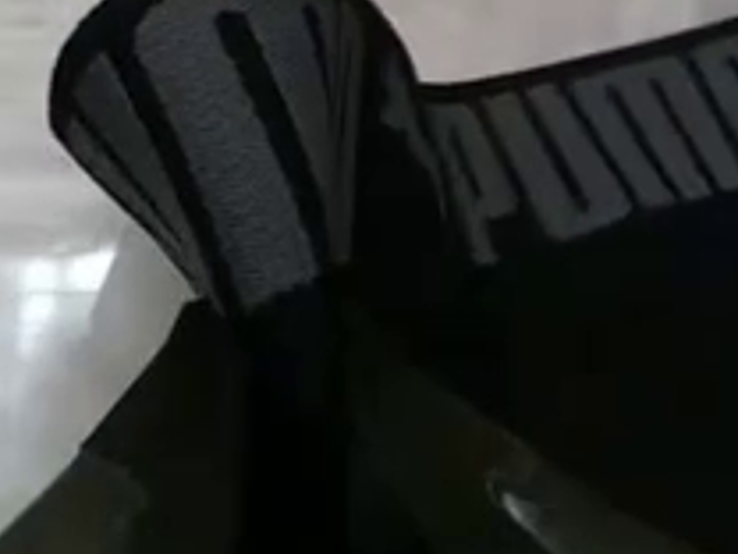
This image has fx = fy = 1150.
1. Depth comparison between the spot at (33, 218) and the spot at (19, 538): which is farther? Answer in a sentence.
The spot at (33, 218) is farther.
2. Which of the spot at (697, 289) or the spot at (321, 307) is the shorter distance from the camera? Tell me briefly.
Going with the spot at (321, 307).
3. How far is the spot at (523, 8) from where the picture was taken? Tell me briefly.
21.4 cm.
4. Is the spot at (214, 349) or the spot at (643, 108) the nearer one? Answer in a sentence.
That would be the spot at (214, 349).
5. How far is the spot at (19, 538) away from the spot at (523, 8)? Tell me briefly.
Approximately 17.0 cm.
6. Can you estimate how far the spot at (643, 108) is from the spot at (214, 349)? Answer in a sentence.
It comes to 13.7 cm.
